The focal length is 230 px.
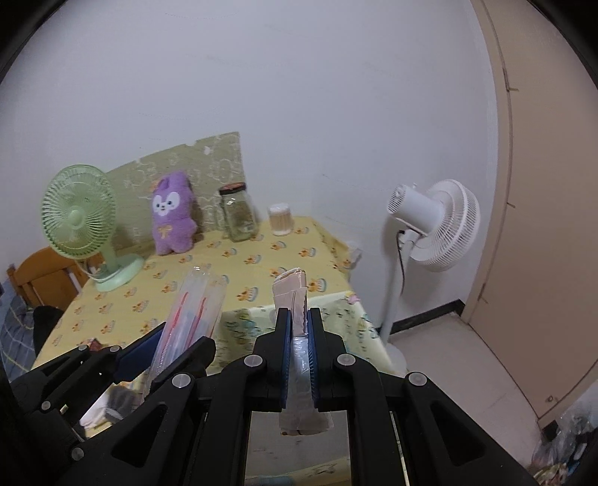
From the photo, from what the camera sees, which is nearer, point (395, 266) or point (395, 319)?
point (395, 266)

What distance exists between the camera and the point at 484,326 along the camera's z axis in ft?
2.97

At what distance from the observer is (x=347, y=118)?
578 millimetres

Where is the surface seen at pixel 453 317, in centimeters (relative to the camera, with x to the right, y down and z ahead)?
(94.3, 36.0, 112.8)

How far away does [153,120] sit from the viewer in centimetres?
47.9

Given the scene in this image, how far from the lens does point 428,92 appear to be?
54.2 cm

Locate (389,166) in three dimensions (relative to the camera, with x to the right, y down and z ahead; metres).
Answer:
(0.298, -0.296, 0.666)

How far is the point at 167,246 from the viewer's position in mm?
553

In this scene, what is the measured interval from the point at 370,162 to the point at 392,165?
84 mm

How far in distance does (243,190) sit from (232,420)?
1.757ft

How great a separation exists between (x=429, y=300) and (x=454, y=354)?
338mm

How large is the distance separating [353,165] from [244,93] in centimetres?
38.4

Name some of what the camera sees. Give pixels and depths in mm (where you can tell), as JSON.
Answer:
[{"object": "white floor fan", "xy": [434, 223], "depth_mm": 563}, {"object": "clear packet", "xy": [293, 287]}]

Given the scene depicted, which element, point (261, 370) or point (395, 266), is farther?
point (395, 266)

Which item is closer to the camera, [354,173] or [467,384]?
[354,173]

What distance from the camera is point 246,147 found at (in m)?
0.58

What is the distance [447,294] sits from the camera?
104.2 centimetres

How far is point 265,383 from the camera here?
0.07 meters
